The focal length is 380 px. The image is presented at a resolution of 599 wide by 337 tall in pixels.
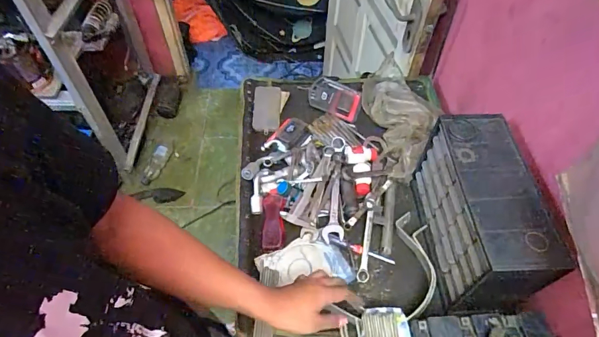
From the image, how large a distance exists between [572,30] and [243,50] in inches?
73.74

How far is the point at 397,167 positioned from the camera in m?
0.84

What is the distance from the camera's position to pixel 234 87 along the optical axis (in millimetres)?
2170

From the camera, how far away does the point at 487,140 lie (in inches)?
25.92

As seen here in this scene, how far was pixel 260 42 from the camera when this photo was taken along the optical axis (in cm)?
218.2

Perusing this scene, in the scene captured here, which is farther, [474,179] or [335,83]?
[335,83]

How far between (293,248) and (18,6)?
1007mm

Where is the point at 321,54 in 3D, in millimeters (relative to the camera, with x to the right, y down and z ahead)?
(118, -622, 2075)

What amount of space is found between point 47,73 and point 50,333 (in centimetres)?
121.2

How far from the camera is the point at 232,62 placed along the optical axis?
2289 millimetres

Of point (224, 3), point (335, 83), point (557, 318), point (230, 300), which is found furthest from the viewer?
point (224, 3)

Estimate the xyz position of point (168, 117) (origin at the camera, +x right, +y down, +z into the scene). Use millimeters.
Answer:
(-686, -269, 1988)

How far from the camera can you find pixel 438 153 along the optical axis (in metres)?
0.72

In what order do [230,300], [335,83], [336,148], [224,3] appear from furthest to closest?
1. [224,3]
2. [335,83]
3. [336,148]
4. [230,300]

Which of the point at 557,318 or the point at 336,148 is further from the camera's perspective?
the point at 336,148

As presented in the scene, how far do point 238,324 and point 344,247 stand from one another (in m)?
0.25

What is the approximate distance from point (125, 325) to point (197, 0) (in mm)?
2459

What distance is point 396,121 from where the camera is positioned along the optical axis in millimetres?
899

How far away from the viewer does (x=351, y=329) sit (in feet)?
2.20

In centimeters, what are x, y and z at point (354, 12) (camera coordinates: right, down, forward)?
(21.1, -59.6, 144.9)

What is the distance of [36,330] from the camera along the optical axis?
0.22m

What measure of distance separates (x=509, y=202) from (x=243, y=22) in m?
1.86

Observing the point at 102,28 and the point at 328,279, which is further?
the point at 102,28
